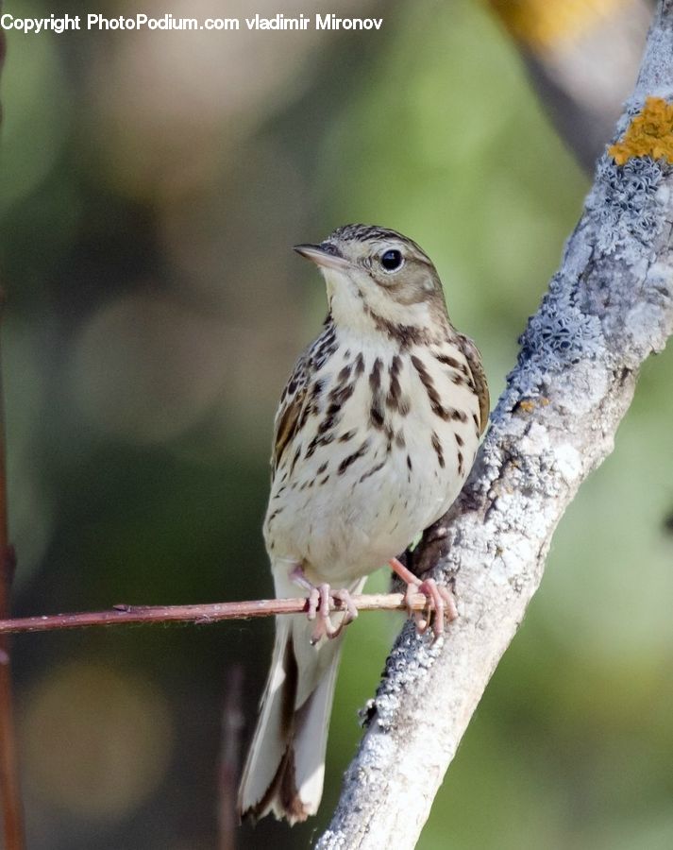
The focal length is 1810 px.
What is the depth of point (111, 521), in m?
0.515
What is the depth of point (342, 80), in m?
0.538
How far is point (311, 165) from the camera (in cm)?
54.2
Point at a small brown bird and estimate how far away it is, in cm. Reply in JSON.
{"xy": [357, 484], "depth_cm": 42.1}
